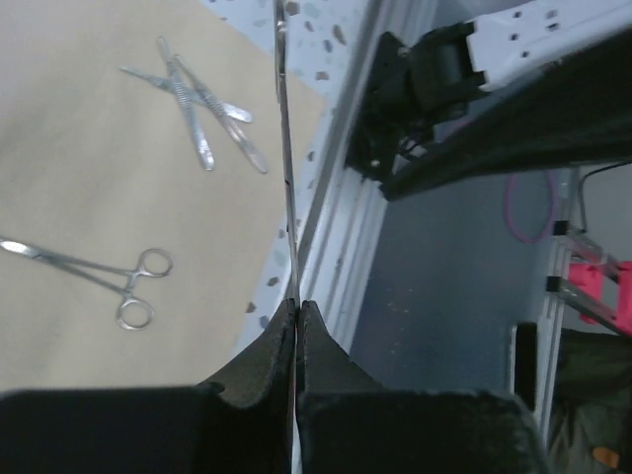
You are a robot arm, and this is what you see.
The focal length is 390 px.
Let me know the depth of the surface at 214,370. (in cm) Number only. 36.3
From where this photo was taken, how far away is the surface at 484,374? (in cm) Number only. 59.8
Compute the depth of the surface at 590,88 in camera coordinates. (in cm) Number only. 7.3
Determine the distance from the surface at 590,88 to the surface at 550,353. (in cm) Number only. 77.3
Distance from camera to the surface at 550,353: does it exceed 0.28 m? yep
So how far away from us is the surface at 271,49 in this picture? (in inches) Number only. 16.4
